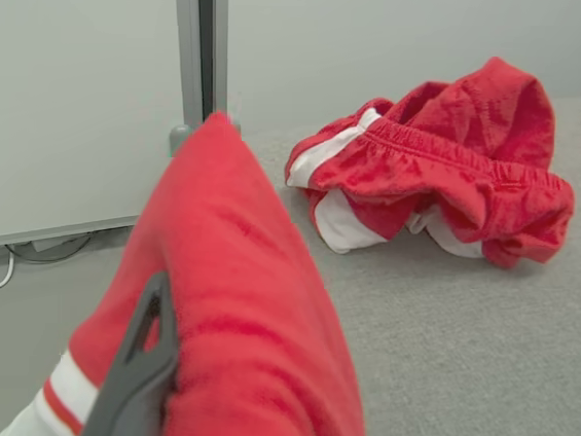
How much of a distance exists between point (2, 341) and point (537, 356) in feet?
2.38

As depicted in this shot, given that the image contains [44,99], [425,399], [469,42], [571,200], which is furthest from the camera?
[469,42]

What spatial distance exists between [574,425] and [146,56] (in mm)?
680

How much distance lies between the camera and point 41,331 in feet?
2.42

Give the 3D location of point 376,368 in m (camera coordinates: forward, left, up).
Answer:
(0.282, -0.046, -0.082)

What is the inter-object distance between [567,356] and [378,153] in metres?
0.15

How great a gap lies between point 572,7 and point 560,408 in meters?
0.85

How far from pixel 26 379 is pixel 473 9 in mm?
887

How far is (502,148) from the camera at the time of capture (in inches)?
13.48

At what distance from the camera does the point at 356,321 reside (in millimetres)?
309

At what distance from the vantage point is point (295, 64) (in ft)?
2.70

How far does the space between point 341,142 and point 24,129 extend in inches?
23.10

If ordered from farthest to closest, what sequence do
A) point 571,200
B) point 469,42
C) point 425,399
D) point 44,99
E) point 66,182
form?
point 469,42, point 66,182, point 44,99, point 571,200, point 425,399

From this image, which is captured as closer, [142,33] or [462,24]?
[142,33]

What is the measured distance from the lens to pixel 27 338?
72.3 centimetres

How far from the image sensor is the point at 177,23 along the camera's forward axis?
2.386 feet

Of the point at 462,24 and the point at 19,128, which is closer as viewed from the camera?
the point at 19,128

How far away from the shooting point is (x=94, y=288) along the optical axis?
82.6 cm

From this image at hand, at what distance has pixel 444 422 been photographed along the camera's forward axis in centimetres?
25.9

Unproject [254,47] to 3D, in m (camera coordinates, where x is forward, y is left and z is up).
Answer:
(0.787, 0.058, 0.257)

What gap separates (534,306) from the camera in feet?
1.06

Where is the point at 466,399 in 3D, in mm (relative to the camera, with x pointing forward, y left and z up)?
(270, -89, -93)

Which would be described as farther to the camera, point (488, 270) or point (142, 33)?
point (142, 33)
